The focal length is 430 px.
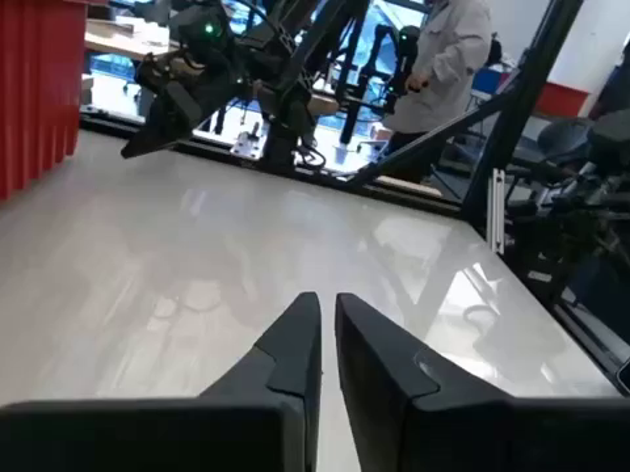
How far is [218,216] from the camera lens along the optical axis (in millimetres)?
546

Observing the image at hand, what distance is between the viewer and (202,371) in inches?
11.72

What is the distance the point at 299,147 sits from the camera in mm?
771

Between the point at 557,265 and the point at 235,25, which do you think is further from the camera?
the point at 557,265

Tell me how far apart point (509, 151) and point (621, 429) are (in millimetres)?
816

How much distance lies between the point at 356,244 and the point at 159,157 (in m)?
0.36

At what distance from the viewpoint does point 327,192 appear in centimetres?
77.3

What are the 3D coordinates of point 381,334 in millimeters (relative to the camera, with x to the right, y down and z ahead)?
(12, 19, 81)

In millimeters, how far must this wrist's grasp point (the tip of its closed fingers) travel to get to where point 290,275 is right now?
353

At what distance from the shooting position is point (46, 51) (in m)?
0.42

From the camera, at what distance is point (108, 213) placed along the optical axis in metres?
0.47

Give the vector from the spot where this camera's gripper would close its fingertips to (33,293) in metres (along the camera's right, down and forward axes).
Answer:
(-0.224, 0.025, 0.208)

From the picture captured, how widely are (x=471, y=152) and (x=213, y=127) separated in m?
0.49

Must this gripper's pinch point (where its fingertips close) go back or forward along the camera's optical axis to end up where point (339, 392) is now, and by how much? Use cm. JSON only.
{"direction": "forward", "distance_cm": 21.7}

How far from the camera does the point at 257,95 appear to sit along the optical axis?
0.67 m

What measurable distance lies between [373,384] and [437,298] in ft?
1.53

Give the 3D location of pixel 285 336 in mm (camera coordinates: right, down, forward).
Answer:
(-6, 19, 79)

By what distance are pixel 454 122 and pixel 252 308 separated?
0.57 meters

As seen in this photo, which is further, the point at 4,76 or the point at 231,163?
the point at 231,163

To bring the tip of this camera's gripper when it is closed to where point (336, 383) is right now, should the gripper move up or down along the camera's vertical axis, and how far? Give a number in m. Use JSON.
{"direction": "down", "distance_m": 0.096}

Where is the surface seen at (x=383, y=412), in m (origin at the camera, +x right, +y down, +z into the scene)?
(0.011, 0.028, 0.068)

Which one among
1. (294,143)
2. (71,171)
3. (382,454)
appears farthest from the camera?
(294,143)

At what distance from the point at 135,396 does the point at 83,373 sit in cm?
3.9

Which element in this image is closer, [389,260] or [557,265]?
[389,260]

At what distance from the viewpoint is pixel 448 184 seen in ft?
2.77

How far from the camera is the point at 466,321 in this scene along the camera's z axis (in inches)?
19.05

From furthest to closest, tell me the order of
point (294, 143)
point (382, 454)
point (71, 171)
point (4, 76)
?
point (294, 143) > point (71, 171) > point (4, 76) > point (382, 454)
